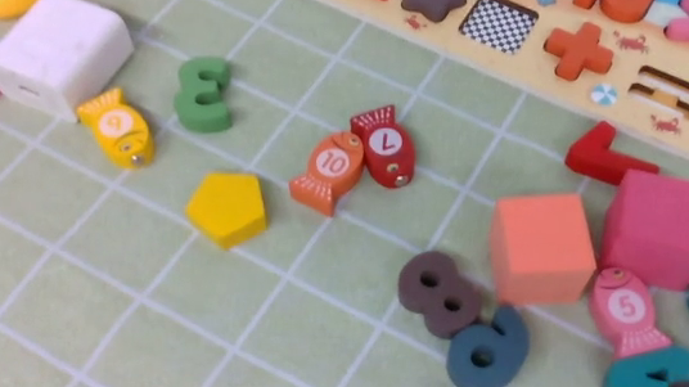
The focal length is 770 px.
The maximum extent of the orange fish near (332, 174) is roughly four centimetres.
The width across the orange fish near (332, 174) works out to two centimetres.
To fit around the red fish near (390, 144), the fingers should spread two centimetres.
